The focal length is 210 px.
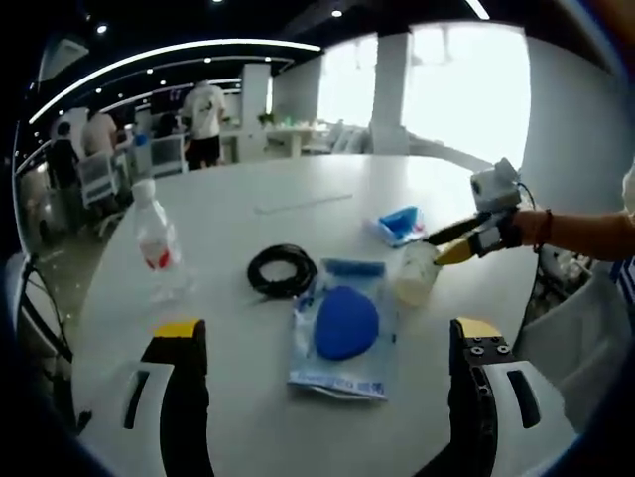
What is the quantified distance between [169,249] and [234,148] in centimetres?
307.6

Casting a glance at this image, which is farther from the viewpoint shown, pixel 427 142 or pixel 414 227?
pixel 427 142

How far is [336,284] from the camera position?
0.302 meters

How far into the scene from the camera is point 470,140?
1.741 meters

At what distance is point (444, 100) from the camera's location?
1.844 metres

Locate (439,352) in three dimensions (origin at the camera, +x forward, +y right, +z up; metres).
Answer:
(0.210, 0.145, -0.153)

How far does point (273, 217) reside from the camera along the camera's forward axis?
491 millimetres

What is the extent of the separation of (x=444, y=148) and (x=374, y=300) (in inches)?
96.16

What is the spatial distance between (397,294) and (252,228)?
0.323 m

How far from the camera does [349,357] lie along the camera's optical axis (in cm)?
20.6

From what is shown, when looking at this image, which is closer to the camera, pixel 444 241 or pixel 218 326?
pixel 218 326

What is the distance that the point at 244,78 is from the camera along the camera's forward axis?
405.9 centimetres

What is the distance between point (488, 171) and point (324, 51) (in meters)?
4.960

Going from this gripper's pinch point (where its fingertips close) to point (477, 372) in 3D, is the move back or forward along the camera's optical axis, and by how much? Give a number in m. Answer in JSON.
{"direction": "back", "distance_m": 0.072}

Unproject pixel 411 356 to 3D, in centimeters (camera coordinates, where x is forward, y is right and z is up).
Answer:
(20.9, 10.4, -15.0)

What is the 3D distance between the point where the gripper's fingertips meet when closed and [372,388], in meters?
0.125

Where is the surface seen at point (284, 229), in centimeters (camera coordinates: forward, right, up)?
(44.6, -8.9, 0.7)

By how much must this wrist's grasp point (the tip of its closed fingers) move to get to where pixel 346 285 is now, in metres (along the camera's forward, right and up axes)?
(0.178, 0.033, -0.028)

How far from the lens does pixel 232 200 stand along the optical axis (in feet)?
1.853

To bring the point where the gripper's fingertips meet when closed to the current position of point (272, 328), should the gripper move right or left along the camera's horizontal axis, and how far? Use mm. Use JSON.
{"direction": "left", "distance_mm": 64}

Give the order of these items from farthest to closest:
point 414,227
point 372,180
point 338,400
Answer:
point 372,180 → point 414,227 → point 338,400

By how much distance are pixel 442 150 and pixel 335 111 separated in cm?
241.9

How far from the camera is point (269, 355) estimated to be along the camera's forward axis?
20.5 centimetres

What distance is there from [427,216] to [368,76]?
334.9 cm

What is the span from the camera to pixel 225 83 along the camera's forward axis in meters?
4.221

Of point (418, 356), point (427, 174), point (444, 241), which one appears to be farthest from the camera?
point (427, 174)

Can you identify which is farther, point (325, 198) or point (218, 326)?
point (325, 198)
